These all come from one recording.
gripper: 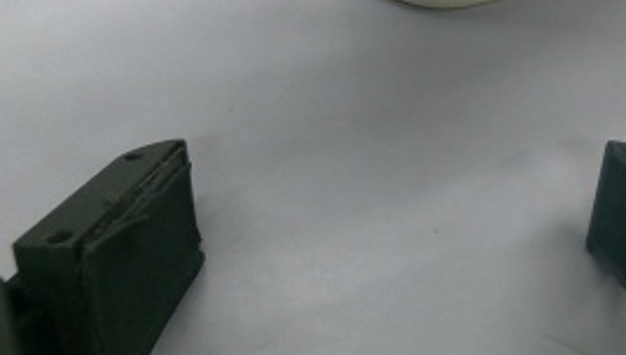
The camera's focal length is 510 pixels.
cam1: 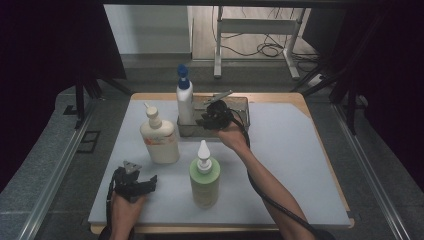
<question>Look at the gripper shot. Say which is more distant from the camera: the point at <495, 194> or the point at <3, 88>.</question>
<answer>point at <3, 88></answer>
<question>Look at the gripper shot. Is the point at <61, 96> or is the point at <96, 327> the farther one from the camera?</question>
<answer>point at <61, 96></answer>
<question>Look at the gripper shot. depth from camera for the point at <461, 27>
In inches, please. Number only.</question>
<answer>4.9</answer>
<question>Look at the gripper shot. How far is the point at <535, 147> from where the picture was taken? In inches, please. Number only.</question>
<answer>4.3</answer>
